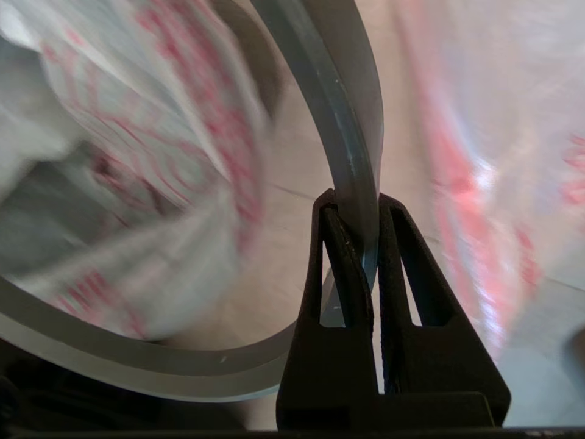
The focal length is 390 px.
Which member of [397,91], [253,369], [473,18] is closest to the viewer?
[253,369]

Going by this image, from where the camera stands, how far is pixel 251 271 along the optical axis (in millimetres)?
561

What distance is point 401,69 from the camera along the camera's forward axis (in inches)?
15.78

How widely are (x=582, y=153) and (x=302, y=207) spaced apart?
30.8 centimetres

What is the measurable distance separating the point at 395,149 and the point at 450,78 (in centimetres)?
14.4

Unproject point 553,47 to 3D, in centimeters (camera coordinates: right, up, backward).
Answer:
(22.4, 14.8, -31.2)

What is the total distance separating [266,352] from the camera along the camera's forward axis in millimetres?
168

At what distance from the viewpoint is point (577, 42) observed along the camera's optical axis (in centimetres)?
30.9

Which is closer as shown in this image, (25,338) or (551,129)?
(25,338)

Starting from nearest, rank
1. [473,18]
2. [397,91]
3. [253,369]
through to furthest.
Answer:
[253,369] < [473,18] < [397,91]

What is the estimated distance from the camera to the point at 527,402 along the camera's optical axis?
0.619 meters

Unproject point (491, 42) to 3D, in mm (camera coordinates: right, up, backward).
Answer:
(167, 148, -310)

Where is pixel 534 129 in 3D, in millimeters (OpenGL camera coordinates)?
(208, 77, -315)

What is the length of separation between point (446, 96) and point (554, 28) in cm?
10.9

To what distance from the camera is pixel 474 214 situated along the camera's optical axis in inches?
12.66

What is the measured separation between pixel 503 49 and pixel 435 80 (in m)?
0.061

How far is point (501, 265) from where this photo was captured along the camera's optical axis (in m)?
0.325

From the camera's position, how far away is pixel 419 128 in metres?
0.440

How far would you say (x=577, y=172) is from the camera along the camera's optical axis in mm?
327

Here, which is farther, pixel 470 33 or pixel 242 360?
pixel 470 33

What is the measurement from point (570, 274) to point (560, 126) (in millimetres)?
270

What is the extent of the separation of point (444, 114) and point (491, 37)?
0.245 ft

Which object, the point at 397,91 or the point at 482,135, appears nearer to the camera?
the point at 482,135
